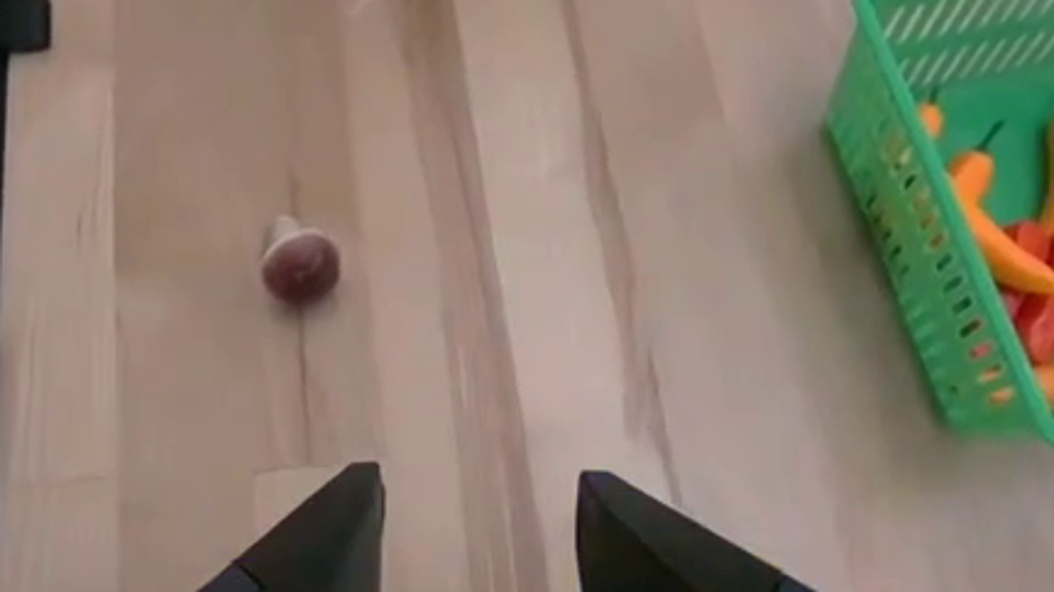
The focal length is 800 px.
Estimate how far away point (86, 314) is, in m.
0.285
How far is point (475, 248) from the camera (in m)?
0.286
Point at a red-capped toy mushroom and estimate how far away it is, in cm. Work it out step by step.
Pixel: (302, 262)
Opposite edges: (265, 249), (336, 282)
Size in the image = √((336 − 265)² + (282 − 249)²) = 78 px
Physical size ≈ 2.7 cm
Distance = focal length × physical size ÷ size in the image = 800 × 2.7 ÷ 78 = 27.7 cm
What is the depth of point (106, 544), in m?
0.261
